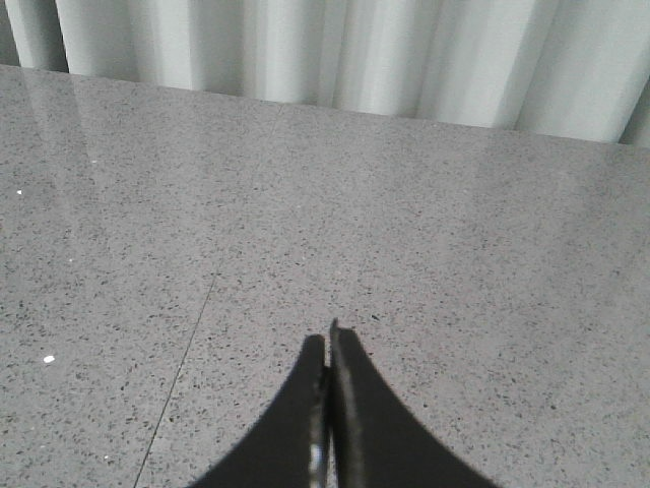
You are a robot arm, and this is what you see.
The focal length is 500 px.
### dist point (x=629, y=326) to point (x=449, y=355)?
1: 15.2 cm
2: 54.7 cm
3: 28.9 cm
1

### At what distance from the camera does point (x=646, y=248) appear?
1: 92.6 cm
2: 47.0 cm
2

### Estimate how far point (x=646, y=248) lies from point (x=55, y=216) in the physical scene.
1: 113.1 cm
2: 52.6 cm
3: 35.9 cm
4: 77.2 cm
2

### how much deeper in the frame is point (x=243, y=57) than point (x=558, y=188)
1: 11.1 cm
2: 5.8 cm
1

### Which is at less depth: point (x=209, y=429) or point (x=449, y=355)?
1: point (x=449, y=355)
2: point (x=209, y=429)
2

### depth from camera for point (x=55, y=216)
1: 41.8 cm
2: 24.3 cm
1

### what depth is point (x=629, y=326) at
1: 11.1 cm
2: 25.4 cm
3: 38.4 cm
4: 16.8 cm
3

